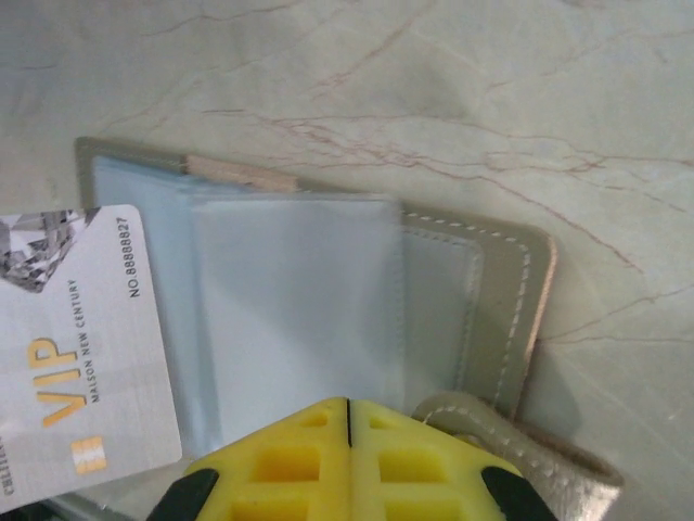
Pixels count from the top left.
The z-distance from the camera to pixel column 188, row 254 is 12.3 cm.
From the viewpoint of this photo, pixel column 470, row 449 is 6.9 cm away.
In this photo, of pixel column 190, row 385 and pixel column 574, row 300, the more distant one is pixel column 190, row 385.
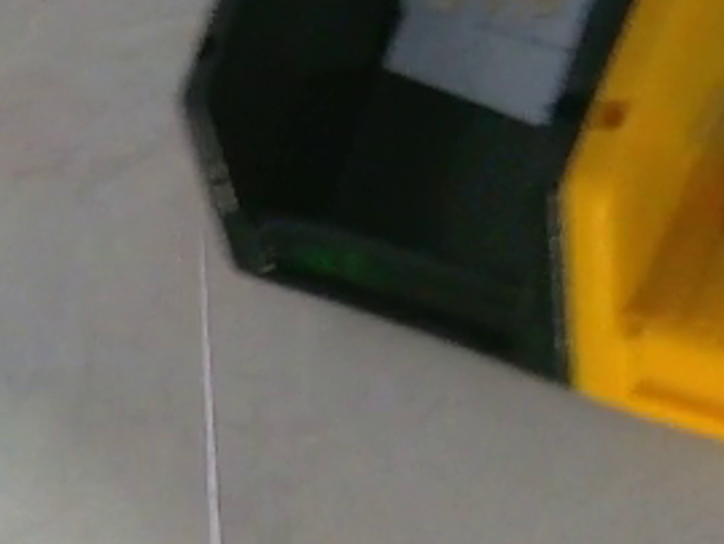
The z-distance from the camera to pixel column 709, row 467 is 28.8 cm.
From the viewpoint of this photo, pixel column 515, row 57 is 33.6 cm away.
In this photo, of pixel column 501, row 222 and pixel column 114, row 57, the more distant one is pixel column 114, row 57.
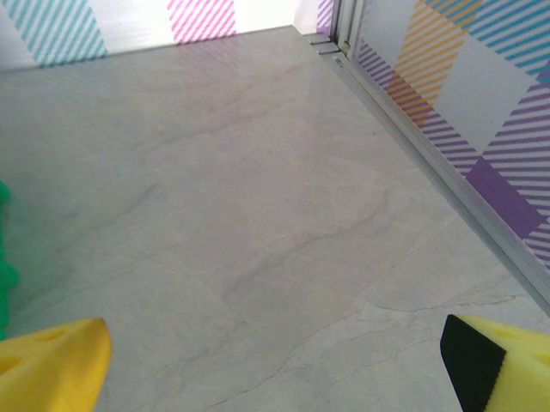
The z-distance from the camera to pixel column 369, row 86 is 44.3 cm.
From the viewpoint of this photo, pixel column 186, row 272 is 25.4 cm away.
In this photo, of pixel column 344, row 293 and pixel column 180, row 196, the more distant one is pixel column 180, row 196.
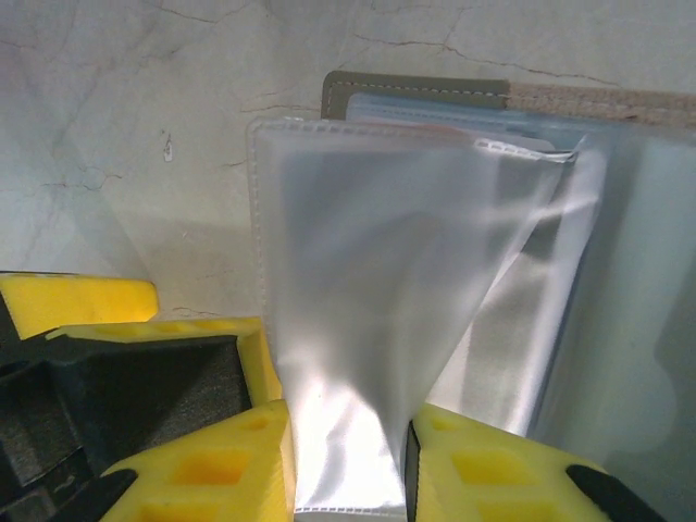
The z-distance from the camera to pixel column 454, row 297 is 8.5 cm.
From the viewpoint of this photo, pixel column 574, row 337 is 9.9 cm away.
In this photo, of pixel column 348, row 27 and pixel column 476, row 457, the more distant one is pixel column 348, row 27.
